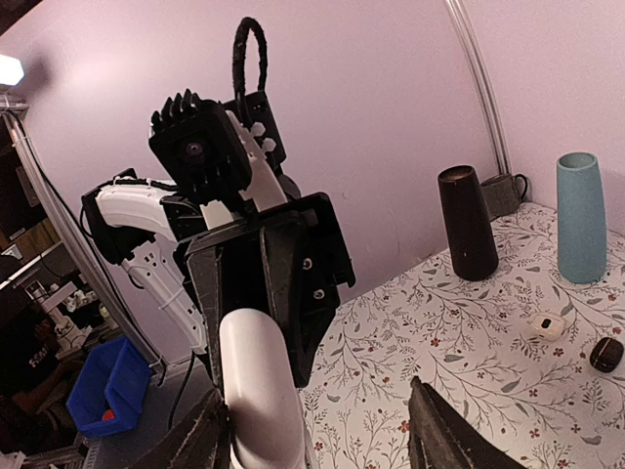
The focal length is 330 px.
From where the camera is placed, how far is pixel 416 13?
2.076 ft

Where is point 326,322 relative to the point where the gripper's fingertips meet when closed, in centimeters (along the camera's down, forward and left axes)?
(-0.3, 8.5, -0.6)

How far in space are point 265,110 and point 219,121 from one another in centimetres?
10.5

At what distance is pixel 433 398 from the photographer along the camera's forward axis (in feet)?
0.26

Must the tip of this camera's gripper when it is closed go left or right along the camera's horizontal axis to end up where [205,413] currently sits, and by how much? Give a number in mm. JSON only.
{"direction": "left", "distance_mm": 29}

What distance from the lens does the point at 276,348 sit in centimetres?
11.5

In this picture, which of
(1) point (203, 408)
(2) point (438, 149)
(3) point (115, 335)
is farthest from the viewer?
(3) point (115, 335)

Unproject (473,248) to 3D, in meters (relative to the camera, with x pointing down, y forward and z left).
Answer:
(0.029, 0.571, -0.295)

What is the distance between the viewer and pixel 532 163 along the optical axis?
0.68 m

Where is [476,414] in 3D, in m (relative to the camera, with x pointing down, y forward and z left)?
(0.242, 0.363, -0.216)

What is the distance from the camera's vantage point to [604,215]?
0.39 m

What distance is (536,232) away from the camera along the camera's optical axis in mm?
631

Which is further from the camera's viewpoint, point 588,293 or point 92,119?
point 92,119

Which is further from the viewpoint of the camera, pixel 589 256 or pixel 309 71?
pixel 309 71

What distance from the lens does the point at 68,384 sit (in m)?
1.06

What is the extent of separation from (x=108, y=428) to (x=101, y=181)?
0.53 meters

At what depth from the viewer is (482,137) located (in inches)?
29.96

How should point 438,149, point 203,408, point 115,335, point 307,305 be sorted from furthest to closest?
point 115,335 > point 438,149 > point 307,305 > point 203,408

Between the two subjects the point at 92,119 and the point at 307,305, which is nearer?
the point at 307,305

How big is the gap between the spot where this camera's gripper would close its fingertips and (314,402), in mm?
469

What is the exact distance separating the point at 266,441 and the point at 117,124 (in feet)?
2.24

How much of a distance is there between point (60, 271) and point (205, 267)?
77.2 centimetres

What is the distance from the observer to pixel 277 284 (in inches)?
5.74

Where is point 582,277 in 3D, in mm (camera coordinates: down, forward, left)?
(76, 439, -460)

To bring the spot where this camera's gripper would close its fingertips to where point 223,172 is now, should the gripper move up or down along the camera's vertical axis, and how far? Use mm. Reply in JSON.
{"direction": "up", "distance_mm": 81}

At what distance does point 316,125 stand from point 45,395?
1611mm

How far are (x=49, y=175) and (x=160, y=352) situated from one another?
1.633 ft
